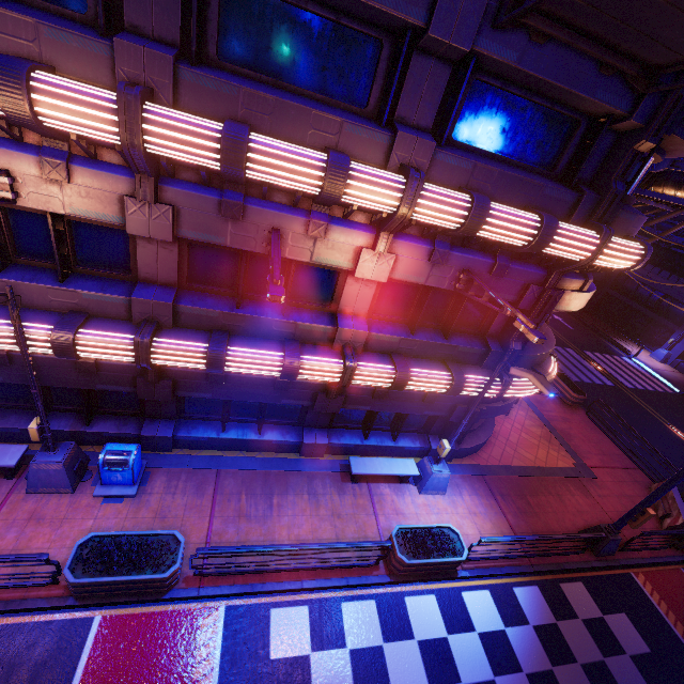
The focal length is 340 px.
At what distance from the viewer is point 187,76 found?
235 inches

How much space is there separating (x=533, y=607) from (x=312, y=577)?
22.1 ft

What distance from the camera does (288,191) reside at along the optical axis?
7.32 metres

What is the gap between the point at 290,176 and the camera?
6367mm

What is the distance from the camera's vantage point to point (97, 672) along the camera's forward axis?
268 inches

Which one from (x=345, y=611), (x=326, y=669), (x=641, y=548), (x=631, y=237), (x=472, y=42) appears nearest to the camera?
(x=472, y=42)

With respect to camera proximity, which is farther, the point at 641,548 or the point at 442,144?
the point at 641,548

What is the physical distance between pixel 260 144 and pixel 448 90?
4230 mm

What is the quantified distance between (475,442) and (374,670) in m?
8.49

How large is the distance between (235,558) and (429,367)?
24.3ft

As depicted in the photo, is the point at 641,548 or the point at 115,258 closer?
the point at 115,258

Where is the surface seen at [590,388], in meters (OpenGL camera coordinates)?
(16.73, -3.13, -23.03)

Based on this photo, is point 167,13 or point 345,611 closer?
point 167,13

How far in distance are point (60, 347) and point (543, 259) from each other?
12.0 metres

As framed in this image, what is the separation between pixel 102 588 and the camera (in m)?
7.35

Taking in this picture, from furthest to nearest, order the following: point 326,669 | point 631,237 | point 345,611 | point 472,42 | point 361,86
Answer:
point 631,237, point 345,611, point 326,669, point 361,86, point 472,42

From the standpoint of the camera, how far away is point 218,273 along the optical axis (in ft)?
28.7

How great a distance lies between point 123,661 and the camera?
23.1ft

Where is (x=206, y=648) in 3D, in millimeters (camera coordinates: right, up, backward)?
(-2973, -6732, -7520)

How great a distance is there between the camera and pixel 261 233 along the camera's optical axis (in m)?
7.66

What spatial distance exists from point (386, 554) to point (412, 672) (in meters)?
2.43

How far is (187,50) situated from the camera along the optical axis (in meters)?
6.16

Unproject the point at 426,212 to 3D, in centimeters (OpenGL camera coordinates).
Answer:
(177, 271, -713)
